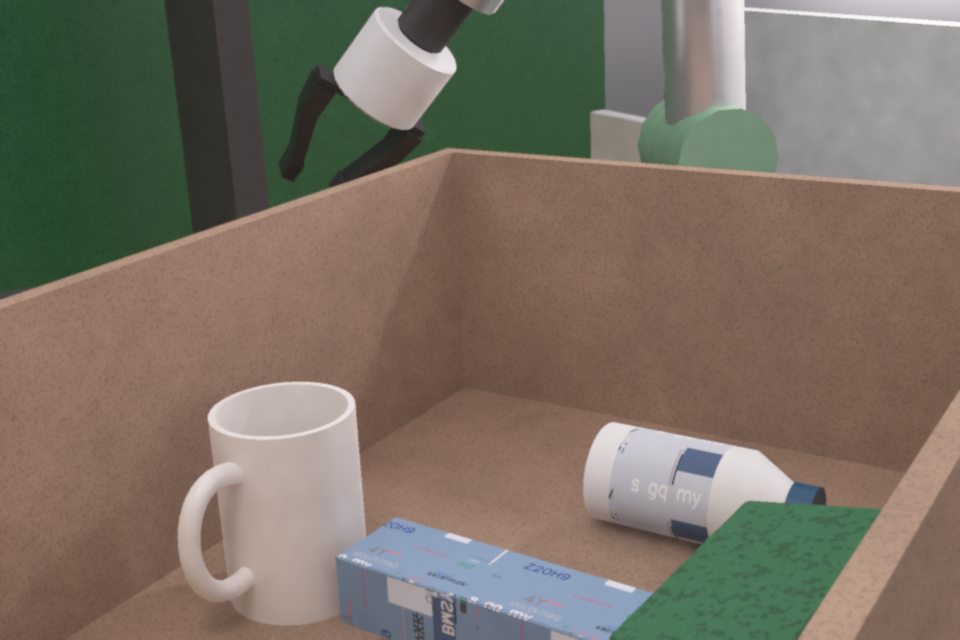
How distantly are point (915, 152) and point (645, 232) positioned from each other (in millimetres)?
562

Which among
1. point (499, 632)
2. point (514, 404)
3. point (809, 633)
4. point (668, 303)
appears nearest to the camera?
point (809, 633)

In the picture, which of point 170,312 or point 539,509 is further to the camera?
point 539,509

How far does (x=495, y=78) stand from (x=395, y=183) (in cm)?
462.6

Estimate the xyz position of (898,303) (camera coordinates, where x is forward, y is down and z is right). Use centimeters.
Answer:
(68.9, -0.9, 23.2)

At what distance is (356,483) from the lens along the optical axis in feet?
1.962

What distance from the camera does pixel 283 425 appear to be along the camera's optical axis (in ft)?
2.073

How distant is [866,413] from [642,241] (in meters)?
0.167

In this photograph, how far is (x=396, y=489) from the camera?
0.725 meters

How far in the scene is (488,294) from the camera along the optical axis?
2.746 feet

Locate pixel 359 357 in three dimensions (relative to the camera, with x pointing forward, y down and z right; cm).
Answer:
(76.1, 2.3, -7.4)

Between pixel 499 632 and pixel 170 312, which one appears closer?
pixel 499 632

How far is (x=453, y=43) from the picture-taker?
198.67 inches

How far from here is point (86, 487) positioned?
589 millimetres

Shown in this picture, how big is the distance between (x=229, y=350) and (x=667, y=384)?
28.1 centimetres

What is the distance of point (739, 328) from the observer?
2.445 ft

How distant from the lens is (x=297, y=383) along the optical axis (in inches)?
24.65
